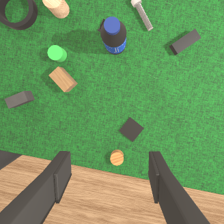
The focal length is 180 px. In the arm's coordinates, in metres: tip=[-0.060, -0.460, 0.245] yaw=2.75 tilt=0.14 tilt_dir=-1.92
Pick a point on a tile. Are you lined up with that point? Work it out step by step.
Tile: at (131, 129)
Where the gripper would land: (119, 110)
Error right in the image ≈ 0.034 m
Error up in the image ≈ -0.050 m
Image right, in the arm's axes = (cos(yaw), sin(yaw)) = (cos(2.75), sin(2.75)) = (-0.924, 0.382)
Image up, in the arm's axes = (-sin(yaw), cos(yaw)) = (-0.382, -0.924)
Move = error right × image right + error up × image up = 0.034 × (-0.924, 0.382) + (-0.050) × (-0.382, -0.924) = (-0.012, 0.059) m
Goal = tip + move = (-0.060, -0.460) + (-0.012, 0.059) = (-0.072, -0.401) m
Distance to move = √((-0.012)² + 0.059²) = 0.060 m
Lined up (within 0.02 m)? 0.060 ≥ 0.02, so no
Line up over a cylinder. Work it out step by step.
Cylinder: at (117, 157)
Where the gripper would land: (119, 110)
Error right in the image ≈ -0.004 m
Error up in the image ≈ -0.121 m
Image right, in the arm's axes = (cos(yaw), sin(yaw)) = (cos(2.75), sin(2.75)) = (-0.924, 0.382)
Image up, in the arm's axes = (-sin(yaw), cos(yaw)) = (-0.382, -0.924)
Move = error right × image right + error up × image up = -0.004 × (-0.924, 0.382) + (-0.121) × (-0.382, -0.924) = (0.050, 0.110) m
Goal = tip + move = (-0.060, -0.460) + (0.050, 0.110) = (-0.010, -0.350) m
Distance to move = √(0.050² + 0.110²) = 0.121 m
Already lined up (within 0.02 m)? 0.121 ≥ 0.02, so no
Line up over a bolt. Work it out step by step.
Bolt: at (141, 11)
Where the gripper would land: (119, 110)
Error right in the image ≈ 0.059 m
Error up in the image ≈ 0.256 m
Image right, in the arm's axes = (cos(yaw), sin(yaw)) = (cos(2.75), sin(2.75)) = (-0.924, 0.382)
Image up, in the arm's axes = (-sin(yaw), cos(yaw)) = (-0.382, -0.924)
Move = error right × image right + error up × image up = 0.059 × (-0.924, 0.382) + 0.256 × (-0.382, -0.924) = (-0.152, -0.214) m
Goal = tip + move = (-0.060, -0.460) + (-0.152, -0.214) = (-0.212, -0.674) m
Distance to move = √((-0.152)² + (-0.214)²) = 0.262 m
Already lined up (within 0.02 m)? 0.262 ≥ 0.02, so no
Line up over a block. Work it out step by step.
Block: at (63, 79)
Where the gripper would land: (119, 110)
Error right in the image ≈ -0.137 m
Error up in the image ≈ 0.083 m
Image right, in the arm's axes = (cos(yaw), sin(yaw)) = (cos(2.75), sin(2.75)) = (-0.924, 0.382)
Image up, in the arm's axes = (-sin(yaw), cos(yaw)) = (-0.382, -0.924)
Move = error right × image right + error up × image up = -0.137 × (-0.924, 0.382) + 0.083 × (-0.382, -0.924) = (0.095, -0.129) m
Goal = tip + move = (-0.060, -0.460) + (0.095, -0.129) = (0.035, -0.589) m
Distance to move = √(0.095² + (-0.129)²) = 0.160 m
Already lined up (within 0.02 m)? 0.160 ≥ 0.02, so no
